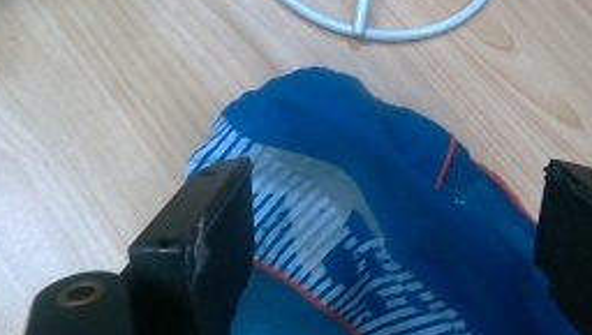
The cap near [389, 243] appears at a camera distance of 150 millimetres.
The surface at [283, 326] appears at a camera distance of 163 millimetres.
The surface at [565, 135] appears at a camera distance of 230 millimetres.
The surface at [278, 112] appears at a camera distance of 155 millimetres.
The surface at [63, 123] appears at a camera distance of 219 millimetres.
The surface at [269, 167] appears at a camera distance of 159 millimetres.
